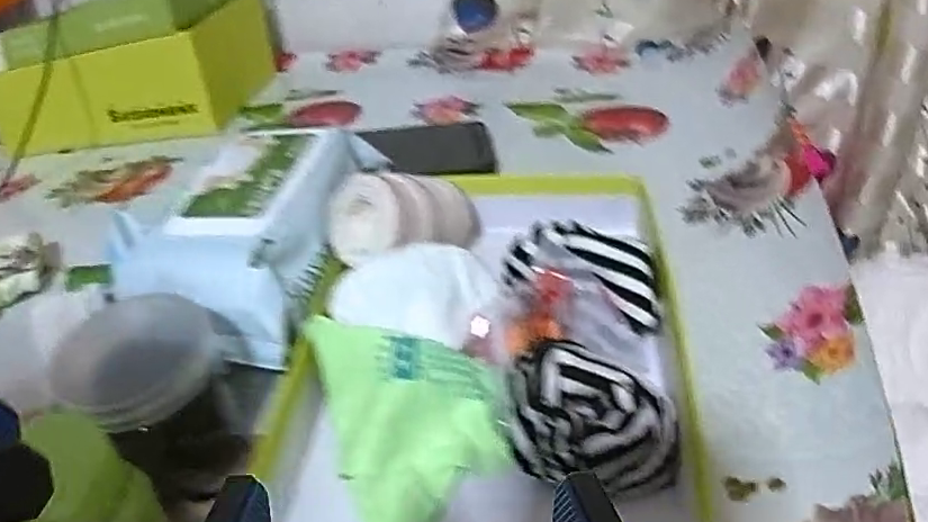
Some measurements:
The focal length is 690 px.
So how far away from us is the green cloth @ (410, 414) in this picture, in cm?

Maybe 26.4 cm.

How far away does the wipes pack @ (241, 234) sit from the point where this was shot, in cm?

Somewhere near 30.9 cm.

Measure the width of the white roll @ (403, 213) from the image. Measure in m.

I'd estimate 0.035 m.

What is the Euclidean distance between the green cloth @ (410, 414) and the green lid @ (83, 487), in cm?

12.4 cm or so.

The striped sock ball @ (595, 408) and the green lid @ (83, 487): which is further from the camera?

The farther one is the striped sock ball.

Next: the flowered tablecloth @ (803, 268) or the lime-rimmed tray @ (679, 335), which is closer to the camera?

The lime-rimmed tray is closest.

